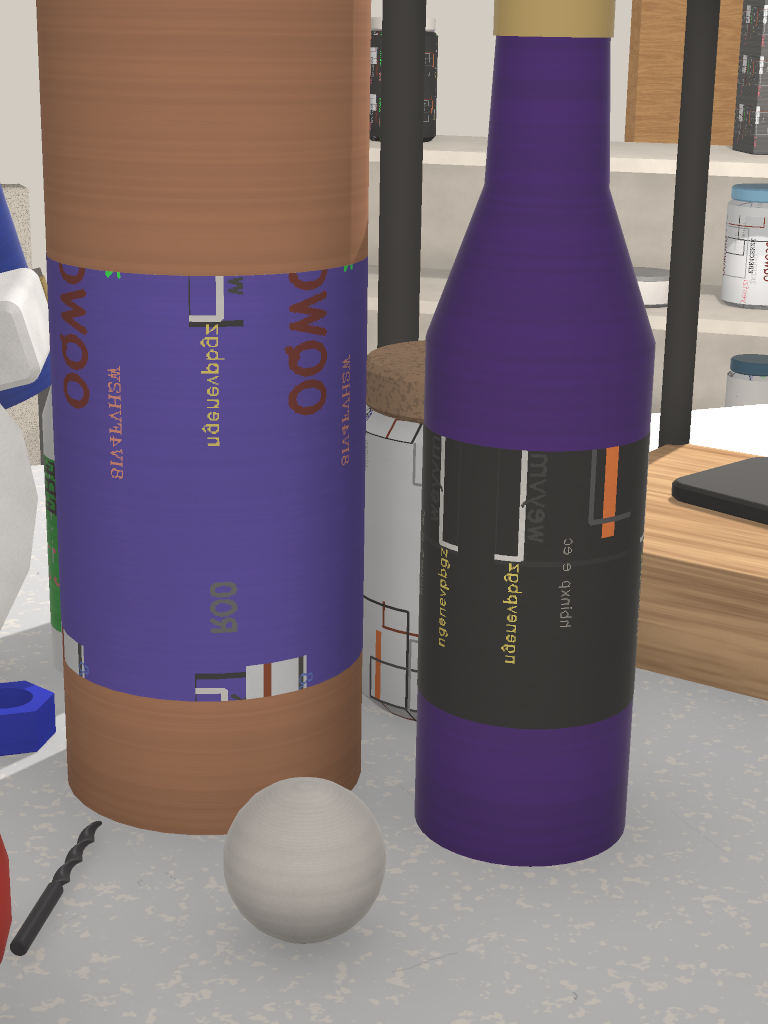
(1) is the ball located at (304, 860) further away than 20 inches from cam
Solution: No
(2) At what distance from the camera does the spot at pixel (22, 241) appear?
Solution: 120.7 inches
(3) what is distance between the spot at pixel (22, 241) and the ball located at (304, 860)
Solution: 110.8 inches
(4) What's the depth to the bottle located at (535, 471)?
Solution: 16.4 inches
